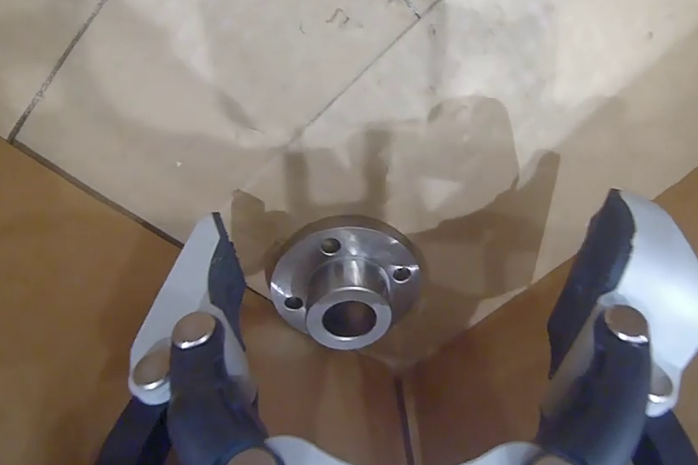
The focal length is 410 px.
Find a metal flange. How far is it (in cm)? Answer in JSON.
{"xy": [348, 285], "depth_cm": 16.2}
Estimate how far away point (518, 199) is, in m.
0.172
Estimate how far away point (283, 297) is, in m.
0.173
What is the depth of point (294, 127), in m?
0.145
